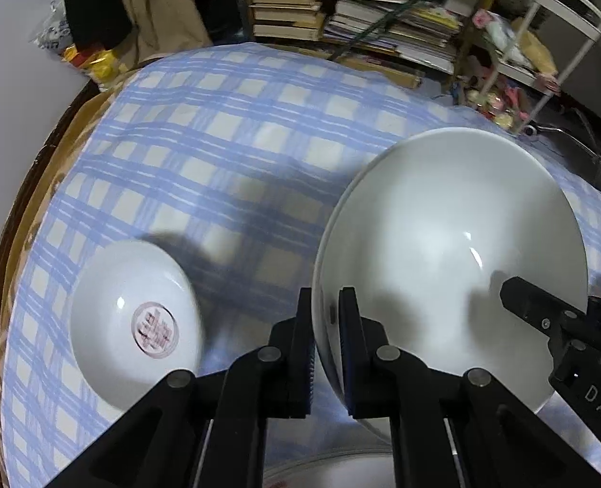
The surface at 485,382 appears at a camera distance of 2.4 inches.
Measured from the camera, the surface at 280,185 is 9.5 inches away.
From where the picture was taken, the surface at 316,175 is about 9.6 inches away.
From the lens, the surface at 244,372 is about 2.8 inches away.
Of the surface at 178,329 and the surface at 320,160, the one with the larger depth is the surface at 320,160.
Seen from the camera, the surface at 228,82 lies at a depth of 11.0 inches.
